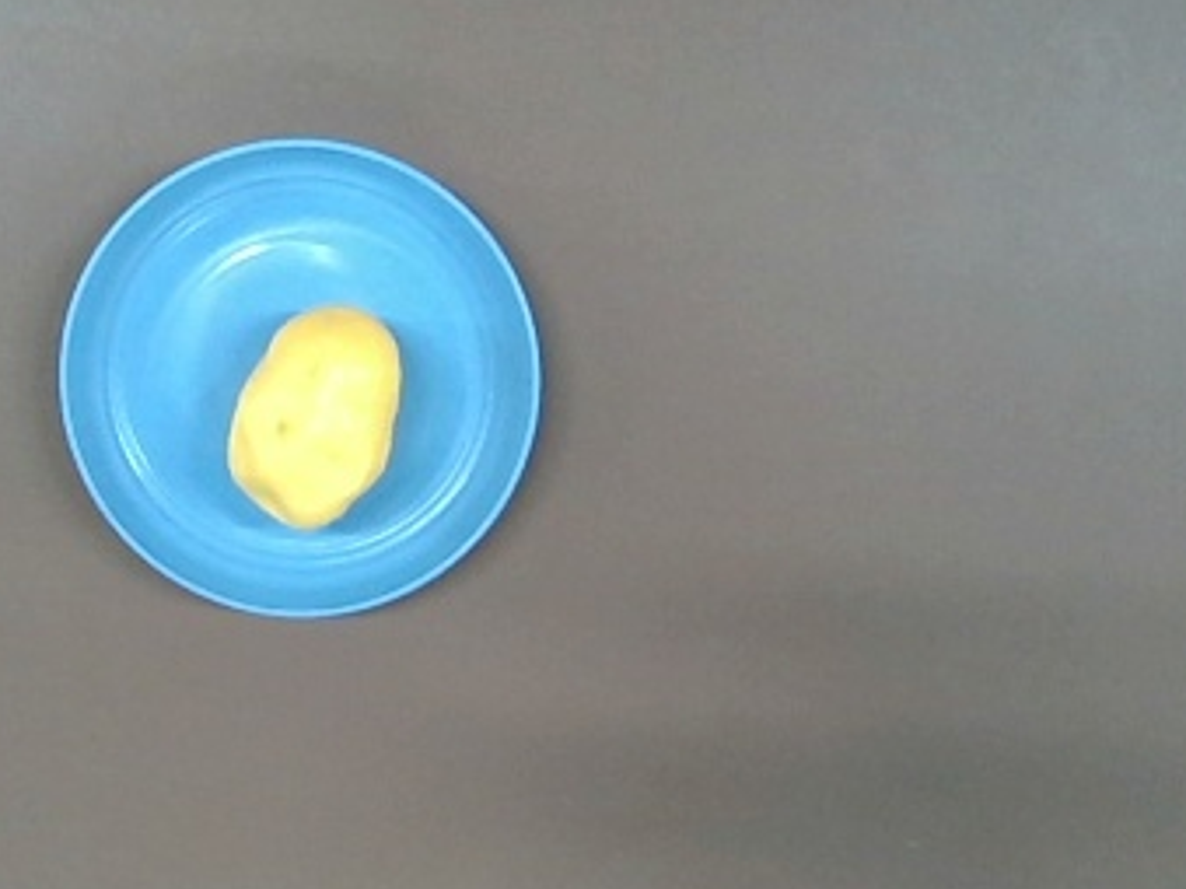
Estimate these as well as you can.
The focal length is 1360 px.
**Question:** Suppose the right arm holds the lumpy yellow potato and the left arm holds the blue plate at <264, 232>, each across its width. Which arm has its fingers closer together, left arm or right arm?
**Answer:** Right arm

**Question:** A slot cut to match the width of the lumpy yellow potato is used for the blue plate at <264, 232>. Is the slot too wide or too narrow for it?
**Answer:** Too narrow

